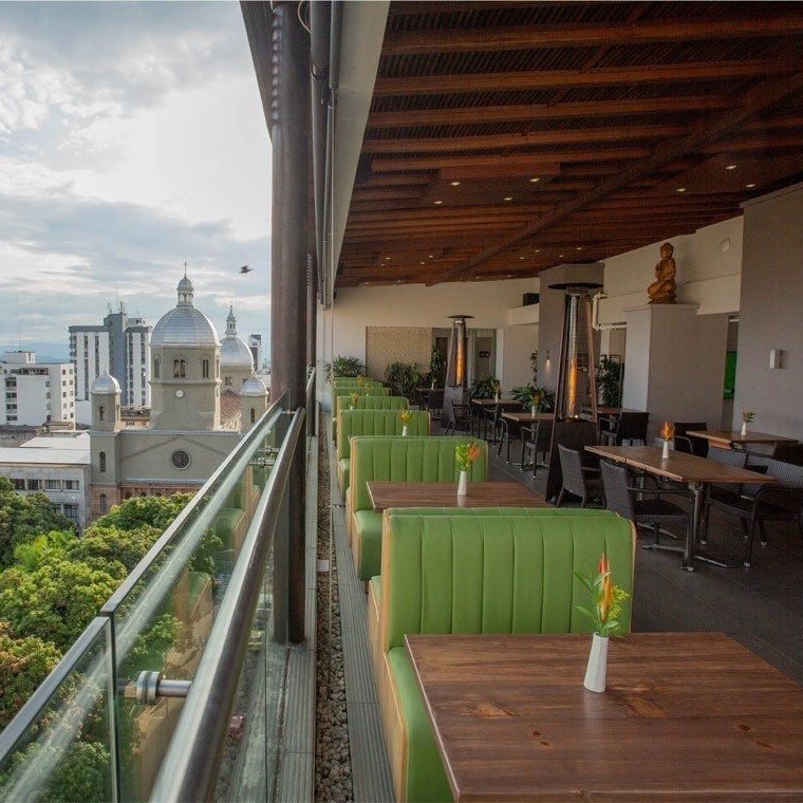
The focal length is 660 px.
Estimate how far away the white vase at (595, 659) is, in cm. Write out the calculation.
Edge pixels: (598, 634), (594, 693)
True size ≈ 15.4 cm
Apparent size = sqrt((598 - 594)^2 + (693 - 634)^2) = 59 px
Distance = focal length * true size / apparent size = 660 * 15.4 / 59 = 172.3 cm
